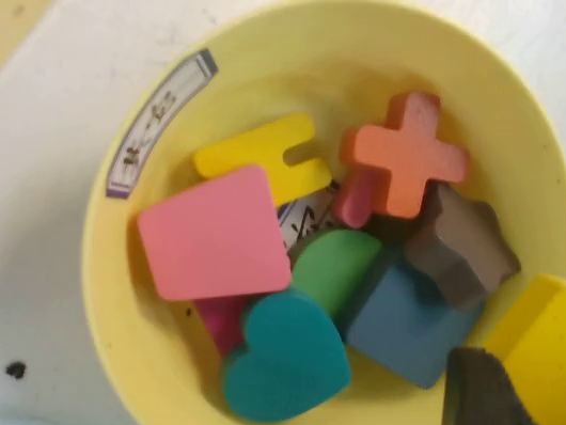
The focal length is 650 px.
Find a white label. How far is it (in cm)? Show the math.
Pixel: (161, 119)
Edge pixels: (106, 194), (207, 50)
Size in the image = sqrt((207 - 106)^2 + (194 - 50)^2) = 176 px
Physical size ≈ 3.8 cm
Depth = focal length * physical size / size in the image = 650 * 3.8 / 176 = 14.0 cm
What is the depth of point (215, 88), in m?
0.16
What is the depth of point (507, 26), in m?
0.21
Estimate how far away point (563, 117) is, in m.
0.22
